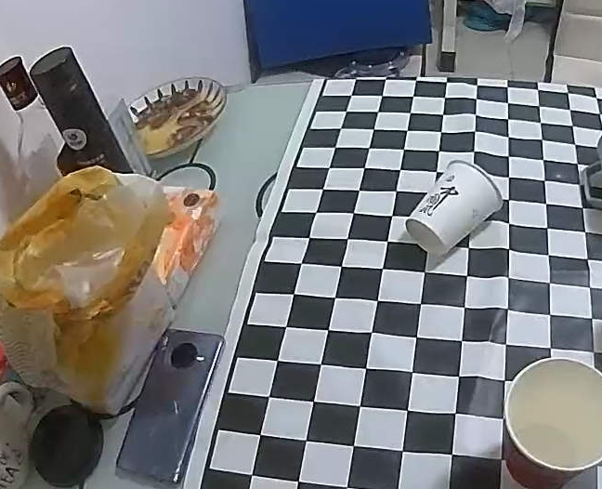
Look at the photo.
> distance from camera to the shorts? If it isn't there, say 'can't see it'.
can't see it
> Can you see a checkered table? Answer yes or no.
yes
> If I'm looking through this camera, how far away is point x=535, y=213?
59.8 centimeters, roughly.
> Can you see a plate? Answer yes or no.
yes
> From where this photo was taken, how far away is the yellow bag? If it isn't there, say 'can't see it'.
Approximately 38.1 centimeters.
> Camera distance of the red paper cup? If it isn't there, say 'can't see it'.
The camera is 35.5 centimeters from the red paper cup.
